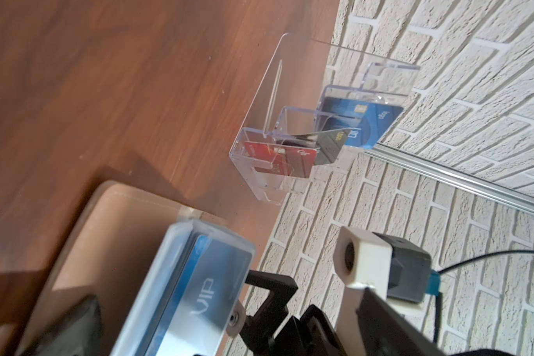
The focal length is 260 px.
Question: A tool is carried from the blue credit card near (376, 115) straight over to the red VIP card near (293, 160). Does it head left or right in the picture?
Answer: left

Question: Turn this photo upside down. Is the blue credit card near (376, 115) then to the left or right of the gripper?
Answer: left

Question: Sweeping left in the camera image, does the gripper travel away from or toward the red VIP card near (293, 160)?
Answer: away from

